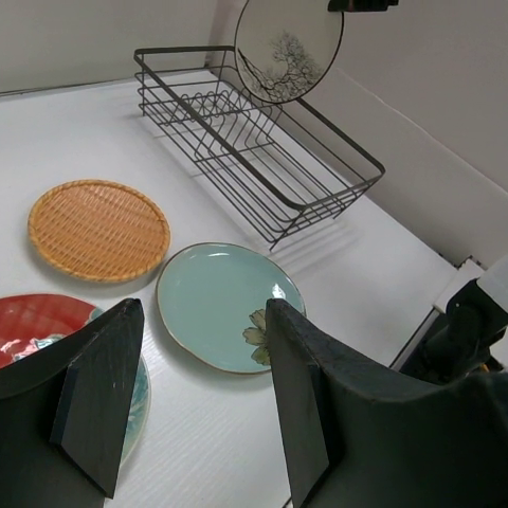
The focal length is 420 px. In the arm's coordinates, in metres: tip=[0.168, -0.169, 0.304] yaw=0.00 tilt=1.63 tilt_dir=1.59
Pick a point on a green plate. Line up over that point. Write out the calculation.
Green plate: at (216, 288)
Spot straight below the gripper: (112, 498)
Offset right in the image ≈ 0.094 m
Offset up in the image ≈ 0.252 m
Image right, in the arm's axes = (cos(yaw), sin(yaw)) = (cos(0.00), sin(0.00)) = (1.000, 0.000)
Image up, in the arm's axes = (-sin(yaw), cos(yaw)) = (0.000, 1.000)
Move = offset right × image right + offset up × image up = 0.094 × (1.000, 0.000) + 0.252 × (0.000, 1.000) = (0.094, 0.252) m
Target = tip + move = (0.168, -0.169) + (0.094, 0.252) = (0.262, 0.083) m
Length of the move = √(0.094² + 0.252²) = 0.269 m
Lined up before moving (within 0.02 m)? 0.269 ≥ 0.02, so no
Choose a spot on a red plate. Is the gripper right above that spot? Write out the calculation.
Red plate: at (1, 330)
Spot straight below the gripper: (112, 498)
Offset right in the image ≈ -0.134 m
Offset up in the image ≈ 0.137 m
Image right, in the arm's axes = (cos(yaw), sin(yaw)) = (cos(0.00), sin(0.00)) = (1.000, 0.000)
Image up, in the arm's axes = (-sin(yaw), cos(yaw)) = (0.000, 1.000)
Move = offset right × image right + offset up × image up = -0.134 × (1.000, 0.000) + 0.137 × (0.000, 1.000) = (-0.134, 0.137) m
Target = tip + move = (0.168, -0.169) + (-0.134, 0.137) = (0.034, -0.032) m
Length of the move = √((-0.134)² + 0.137²) = 0.192 m
Lined up (within 0.02 m)? 0.192 ≥ 0.02, so no
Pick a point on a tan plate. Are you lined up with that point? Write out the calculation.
Tan plate: at (98, 230)
Spot straight below the gripper: (112, 498)
Offset right in the image ≈ -0.068 m
Offset up in the image ≈ 0.308 m
Image right, in the arm's axes = (cos(yaw), sin(yaw)) = (cos(0.00), sin(0.00)) = (1.000, 0.000)
Image up, in the arm's axes = (-sin(yaw), cos(yaw)) = (0.000, 1.000)
Move = offset right × image right + offset up × image up = -0.068 × (1.000, 0.000) + 0.308 × (0.000, 1.000) = (-0.068, 0.308) m
Target = tip + move = (0.168, -0.169) + (-0.068, 0.308) = (0.100, 0.139) m
Length of the move = √((-0.068)² + 0.308²) = 0.315 m
Lined up (within 0.02 m)? 0.315 ≥ 0.02, so no
